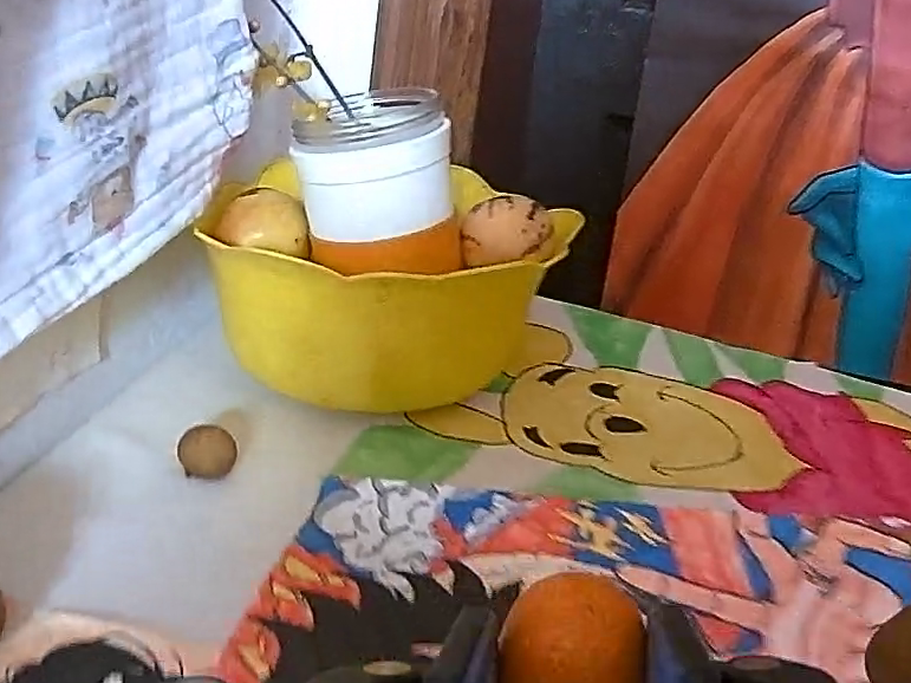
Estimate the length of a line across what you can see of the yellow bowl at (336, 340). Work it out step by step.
True size ≈ 16.3 cm
Opposite edges: (216, 290), (526, 315)
Size in pixels = √((526 - 216)² + (315 - 290)²) = 311 px
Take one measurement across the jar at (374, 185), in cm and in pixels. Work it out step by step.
True size ≈ 7.7 cm
Opposite edges: (301, 191), (451, 179)
Size in pixels = √((451 - 301)² + (191 - 179)²) = 150 px
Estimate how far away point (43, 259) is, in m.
0.317
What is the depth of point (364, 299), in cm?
39.9
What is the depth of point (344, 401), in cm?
44.3
